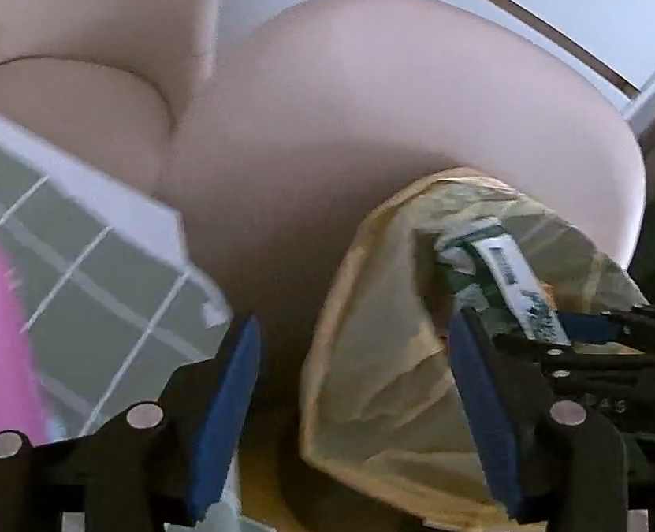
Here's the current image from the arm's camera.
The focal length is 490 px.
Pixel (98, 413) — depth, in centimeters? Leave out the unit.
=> 18.5
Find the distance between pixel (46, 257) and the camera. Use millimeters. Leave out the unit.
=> 208
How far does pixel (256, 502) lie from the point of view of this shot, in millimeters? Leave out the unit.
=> 371
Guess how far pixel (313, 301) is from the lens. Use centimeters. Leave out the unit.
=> 32.4
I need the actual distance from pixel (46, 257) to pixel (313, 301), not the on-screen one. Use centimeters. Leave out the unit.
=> 17.4
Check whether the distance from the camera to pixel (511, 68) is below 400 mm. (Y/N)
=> Y
